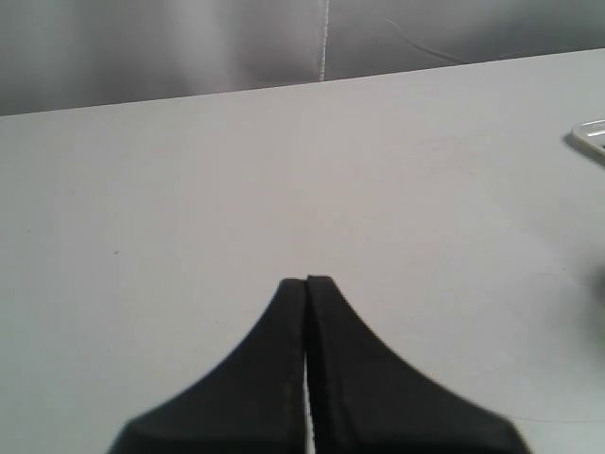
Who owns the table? I can't tell from the photo who owns it.
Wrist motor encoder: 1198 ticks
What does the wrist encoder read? 1198 ticks
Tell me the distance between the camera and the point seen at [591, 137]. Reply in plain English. The depth is 0.495 m.
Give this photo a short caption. Dark gripper over a pale tabletop
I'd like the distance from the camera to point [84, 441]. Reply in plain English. It's 0.320 m away.
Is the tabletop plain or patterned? It looks plain and pale, with just a few tiny dark specks.
